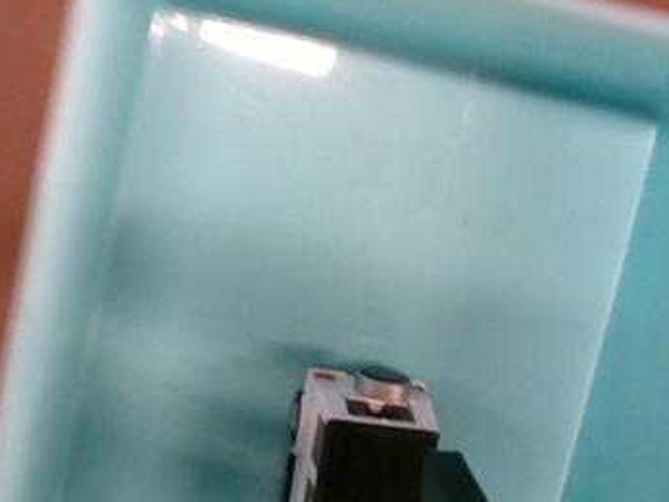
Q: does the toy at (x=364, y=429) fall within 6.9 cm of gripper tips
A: no
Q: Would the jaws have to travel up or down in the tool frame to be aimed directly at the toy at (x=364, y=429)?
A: down
